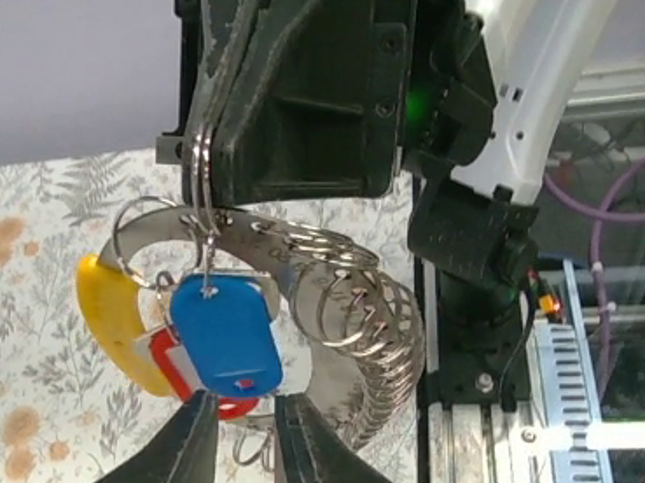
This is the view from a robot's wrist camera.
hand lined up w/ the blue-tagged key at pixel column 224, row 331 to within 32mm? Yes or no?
yes
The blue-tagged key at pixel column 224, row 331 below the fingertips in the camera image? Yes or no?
No.
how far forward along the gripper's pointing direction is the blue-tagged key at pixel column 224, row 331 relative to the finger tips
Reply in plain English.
It's 10mm.
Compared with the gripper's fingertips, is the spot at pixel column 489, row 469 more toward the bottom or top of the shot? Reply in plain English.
The spot at pixel column 489, row 469 is closer to the bottom edge than the gripper's fingertips.
